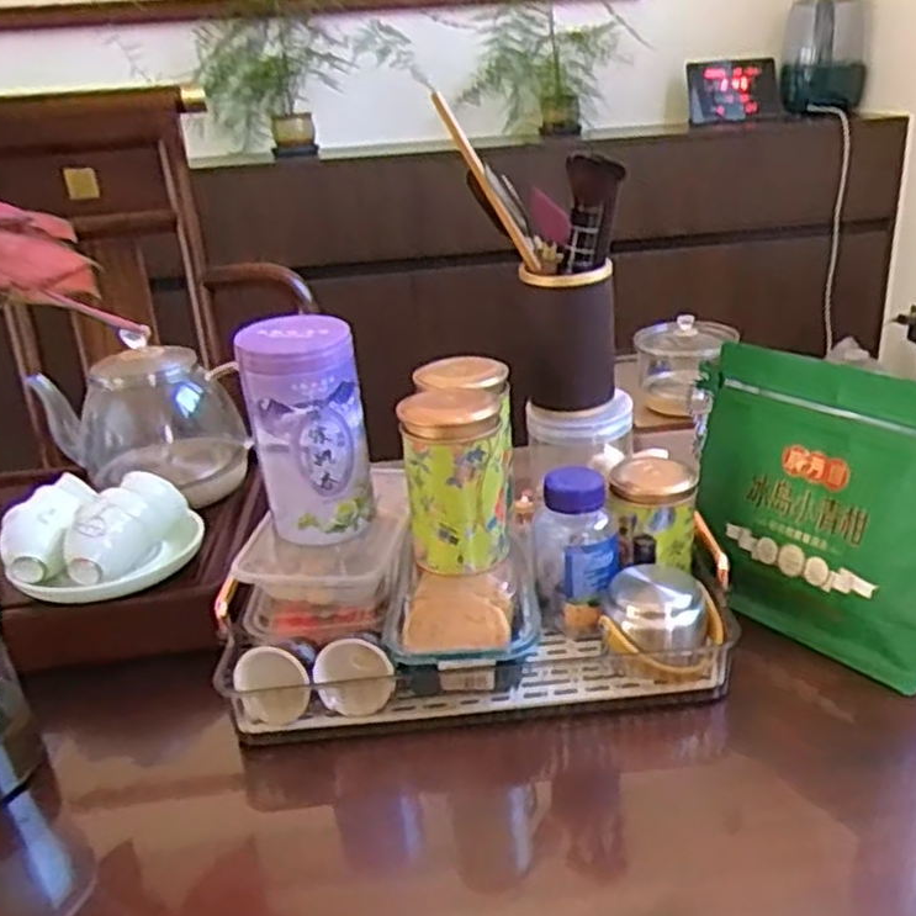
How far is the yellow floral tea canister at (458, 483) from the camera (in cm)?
59.9
